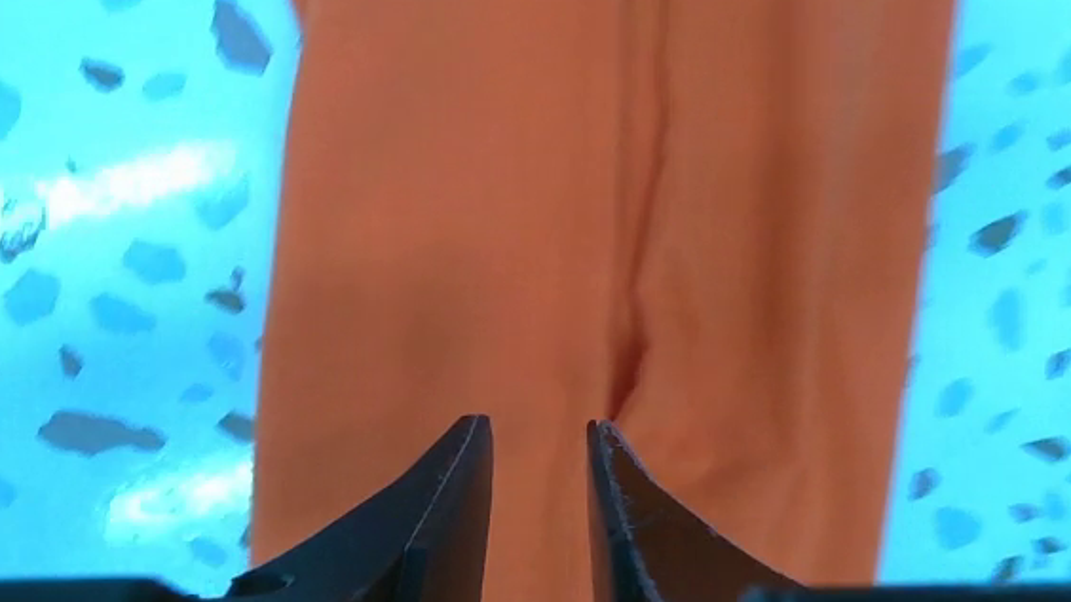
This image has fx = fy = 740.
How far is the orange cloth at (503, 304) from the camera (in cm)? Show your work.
True size ~ 19.5 cm
Opposite edges: (271, 304), (913, 306)
Size in pixels = sqrt((913 - 271)**2 + (306 - 304)**2) = 642 px
Depth = focal length * true size / size in pixels = 740 * 19.5 / 642 = 22.5 cm
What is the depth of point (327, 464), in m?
0.21
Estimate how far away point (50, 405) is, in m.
0.20
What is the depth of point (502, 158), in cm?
20.9
